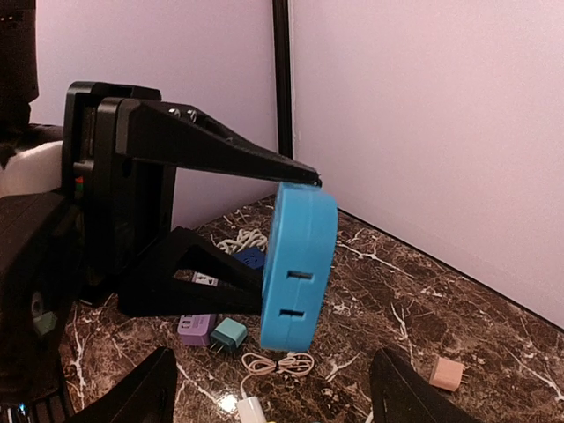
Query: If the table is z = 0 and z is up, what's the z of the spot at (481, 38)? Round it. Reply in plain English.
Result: Measured up from the table, the spot at (481, 38) is at 45 cm.
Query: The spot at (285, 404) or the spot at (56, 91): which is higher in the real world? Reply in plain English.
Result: The one that's higher is the spot at (56, 91).
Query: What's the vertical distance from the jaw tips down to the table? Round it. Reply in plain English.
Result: The fingertips are 31 cm off the table.
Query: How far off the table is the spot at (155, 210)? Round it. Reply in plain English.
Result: The spot at (155, 210) is 33 cm above the table.
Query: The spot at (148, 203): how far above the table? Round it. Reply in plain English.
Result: The spot at (148, 203) is 34 cm above the table.
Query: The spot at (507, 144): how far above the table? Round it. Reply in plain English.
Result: The spot at (507, 144) is 28 cm above the table.
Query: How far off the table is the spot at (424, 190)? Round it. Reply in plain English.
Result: The spot at (424, 190) is 12 cm above the table.
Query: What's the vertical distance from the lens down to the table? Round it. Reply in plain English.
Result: The camera is 41 cm above the table.
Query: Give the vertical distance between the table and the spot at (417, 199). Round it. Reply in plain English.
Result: Relative to the table, the height of the spot at (417, 199) is 10 cm.
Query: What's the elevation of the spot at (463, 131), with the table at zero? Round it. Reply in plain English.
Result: Measured up from the table, the spot at (463, 131) is at 27 cm.
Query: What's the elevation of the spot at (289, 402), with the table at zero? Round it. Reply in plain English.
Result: Measured up from the table, the spot at (289, 402) is at 0 cm.
